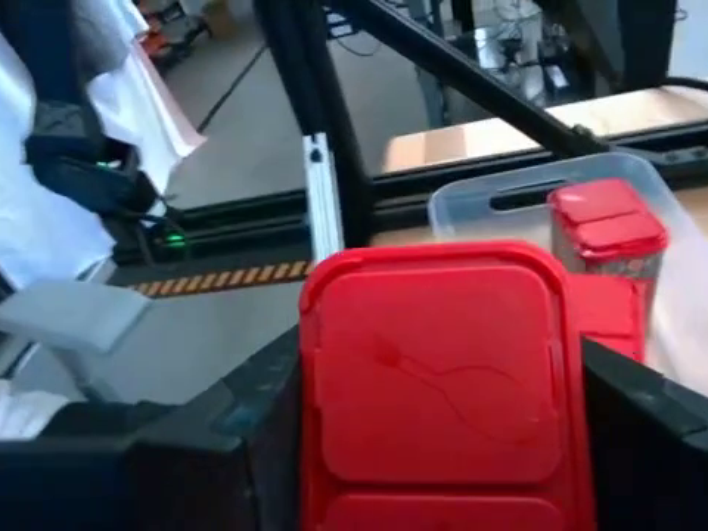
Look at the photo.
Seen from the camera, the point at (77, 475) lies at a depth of 3.5 cm.
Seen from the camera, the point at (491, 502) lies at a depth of 7.2 cm.
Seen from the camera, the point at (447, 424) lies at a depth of 7.5 cm.
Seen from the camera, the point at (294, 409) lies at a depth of 8.0 cm.
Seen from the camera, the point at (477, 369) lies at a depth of 7.6 cm.
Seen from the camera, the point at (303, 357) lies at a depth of 8.6 cm.
